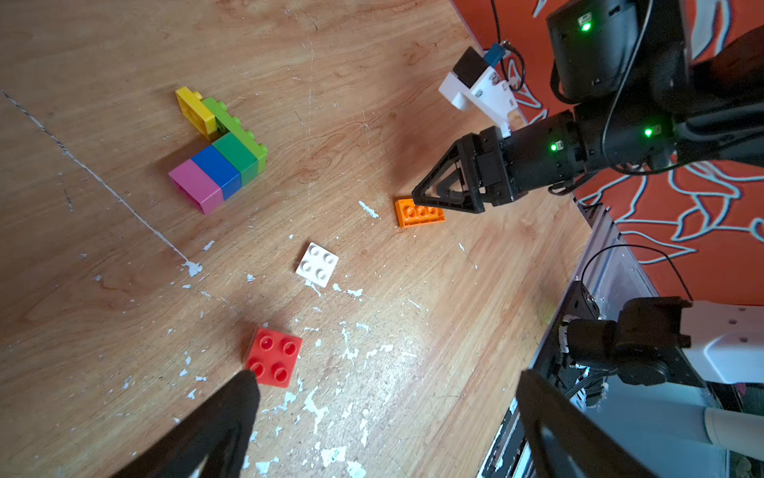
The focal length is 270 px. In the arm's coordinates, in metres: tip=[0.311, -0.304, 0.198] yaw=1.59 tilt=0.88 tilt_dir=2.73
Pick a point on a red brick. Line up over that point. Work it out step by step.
Red brick: pixel (273, 357)
Where the gripper would land: (300, 346)
Offset right in the picture ≈ -0.027 m
Offset up in the picture ≈ -0.001 m
Picture right, in the arm's axes = (cos(yaw), sin(yaw)) = (cos(1.59), sin(1.59)) = (-0.019, 1.000)
Picture up, in the arm's axes = (-sin(yaw), cos(yaw)) = (-1.000, -0.019)
Move = offset right × picture right + offset up × picture up = -0.027 × (-0.019, 1.000) + (-0.001) × (-1.000, -0.019) = (0.002, -0.027) m
New position = tip + move = (0.311, -0.304) + (0.002, -0.027) = (0.313, -0.331) m
Distance to move = √(0.002² + (-0.027)²) = 0.027 m
Lined up to begin with (within 0.02 m)? 0.027 ≥ 0.02, so no
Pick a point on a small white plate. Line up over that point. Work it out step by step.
Small white plate: pixel (316, 265)
Where the gripper would land: (300, 346)
Offset right in the picture ≈ 0.007 m
Offset up in the picture ≈ 0.069 m
Picture right, in the arm's axes = (cos(yaw), sin(yaw)) = (cos(1.59), sin(1.59)) = (-0.019, 1.000)
Picture up, in the arm's axes = (-sin(yaw), cos(yaw)) = (-1.000, -0.019)
Move = offset right × picture right + offset up × picture up = 0.007 × (-0.019, 1.000) + 0.069 × (-1.000, -0.019) = (-0.069, 0.006) m
New position = tip + move = (0.311, -0.304) + (-0.069, 0.006) = (0.242, -0.298) m
Distance to move = √((-0.069)² + 0.006²) = 0.069 m
Lined up to begin with (within 0.02 m)? 0.069 ≥ 0.02, so no
